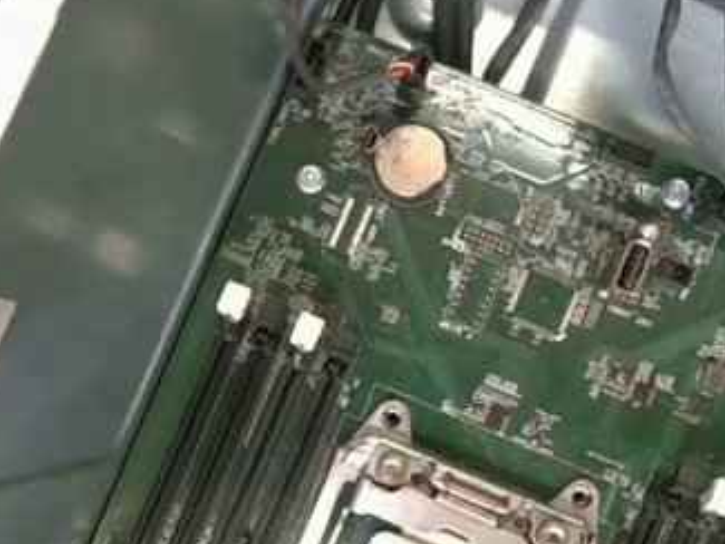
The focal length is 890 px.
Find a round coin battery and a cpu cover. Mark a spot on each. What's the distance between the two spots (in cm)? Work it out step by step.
Round coin battery: at (409, 154), depth ≈ 24.0 cm
Cpu cover: at (554, 531), depth ≈ 23.3 cm
Gap in the image plane ≈ 10.7 cm
Depth gap = 24.0 − 23.3 = 0.7 cm
Total distance = √(gap in the image plane² + depth gap²) = √(10.7² + 0.7²) = 10.7 cm
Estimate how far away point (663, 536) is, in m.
0.238
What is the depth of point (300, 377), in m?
0.238
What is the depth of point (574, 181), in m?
0.245
